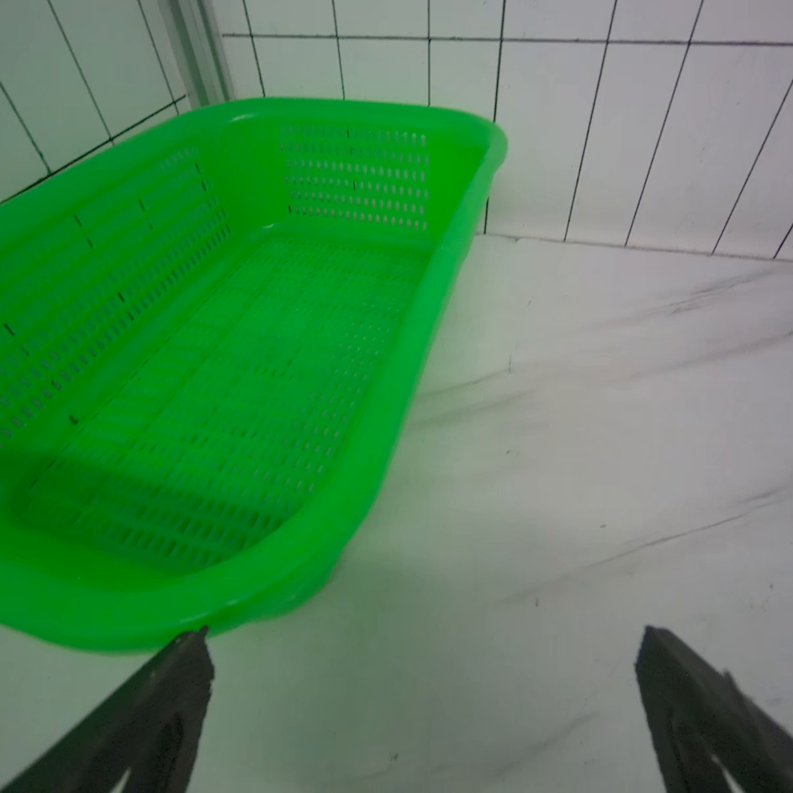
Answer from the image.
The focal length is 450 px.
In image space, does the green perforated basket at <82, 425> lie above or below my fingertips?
Above.
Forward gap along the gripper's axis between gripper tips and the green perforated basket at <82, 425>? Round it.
19 centimeters.
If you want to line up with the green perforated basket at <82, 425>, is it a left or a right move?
Left.
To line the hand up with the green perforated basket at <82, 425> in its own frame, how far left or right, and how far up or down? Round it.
21 centimeters left and 6 centimeters down.
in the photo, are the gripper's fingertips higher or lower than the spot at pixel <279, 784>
Higher.
